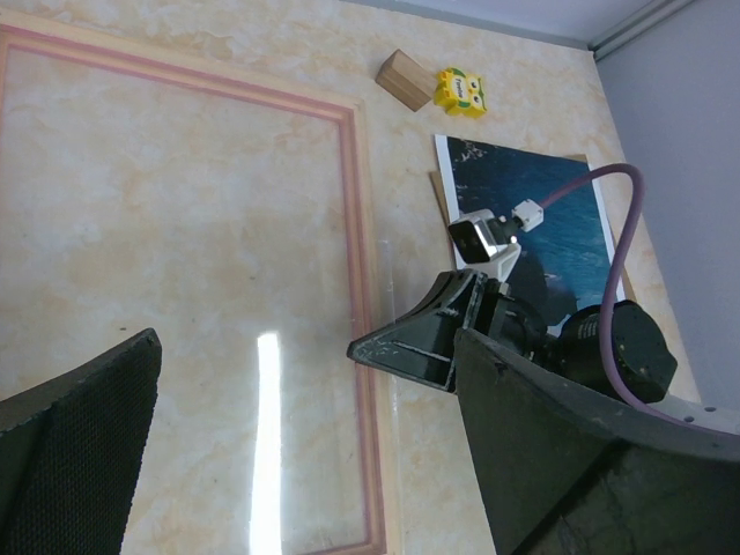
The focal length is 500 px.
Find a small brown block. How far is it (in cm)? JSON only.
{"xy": [402, 78], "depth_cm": 53.8}
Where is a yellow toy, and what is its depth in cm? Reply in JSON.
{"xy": [460, 98], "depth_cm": 58.4}
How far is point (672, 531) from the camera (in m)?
0.061
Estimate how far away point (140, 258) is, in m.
0.390
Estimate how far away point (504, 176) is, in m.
0.610
